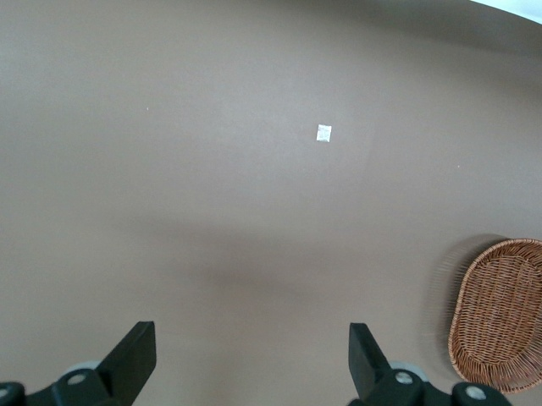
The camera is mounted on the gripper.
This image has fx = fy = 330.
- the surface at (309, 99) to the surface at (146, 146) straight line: 0.300 m
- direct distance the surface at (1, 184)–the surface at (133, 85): 0.251 m
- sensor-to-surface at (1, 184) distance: 0.479 m
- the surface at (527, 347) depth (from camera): 0.643 m
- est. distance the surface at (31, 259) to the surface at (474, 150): 0.836 m
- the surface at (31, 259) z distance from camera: 0.598 m
